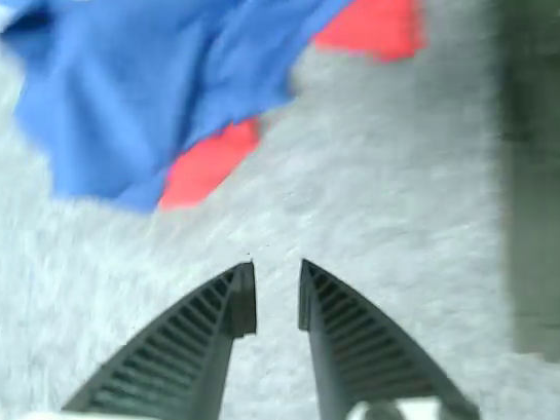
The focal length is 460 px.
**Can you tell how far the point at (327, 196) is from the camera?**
about 23.7 centimetres

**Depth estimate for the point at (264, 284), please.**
about 25.2 centimetres

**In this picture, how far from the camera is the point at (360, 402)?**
about 8.2 centimetres

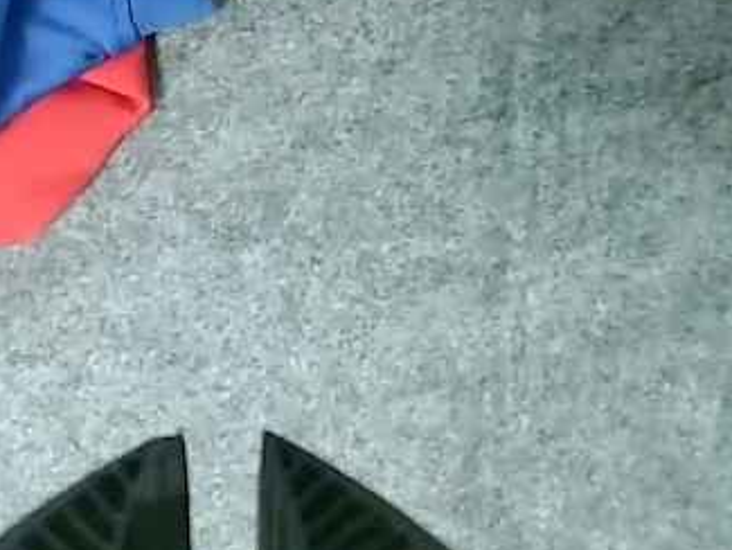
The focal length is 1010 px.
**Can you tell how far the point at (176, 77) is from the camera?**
about 25.3 centimetres

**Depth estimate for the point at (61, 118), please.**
about 24.5 centimetres

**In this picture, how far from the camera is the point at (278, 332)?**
about 25.9 centimetres

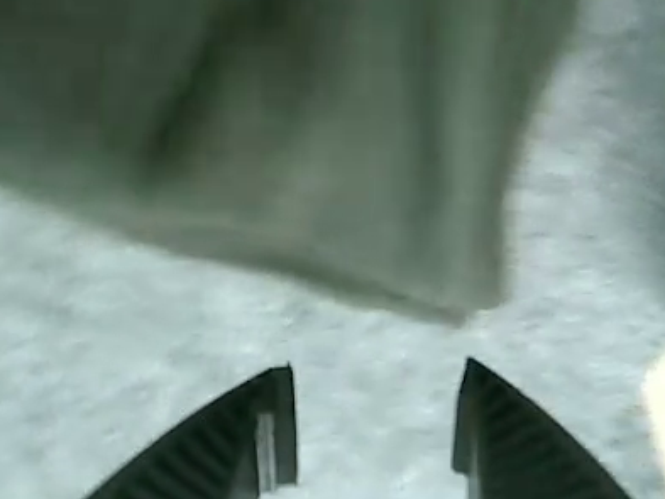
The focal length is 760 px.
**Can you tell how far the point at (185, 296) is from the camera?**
about 19.2 centimetres

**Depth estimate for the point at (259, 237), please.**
about 18.7 centimetres

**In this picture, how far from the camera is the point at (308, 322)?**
about 19.8 centimetres

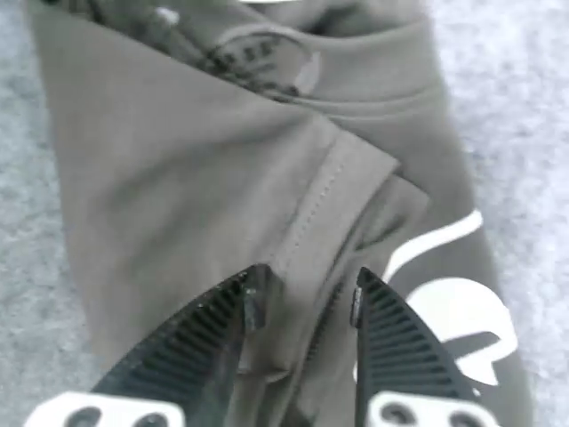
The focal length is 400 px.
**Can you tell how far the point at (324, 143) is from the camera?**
about 12.8 centimetres

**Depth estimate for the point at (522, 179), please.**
about 14.5 centimetres

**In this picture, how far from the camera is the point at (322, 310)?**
about 13.7 centimetres

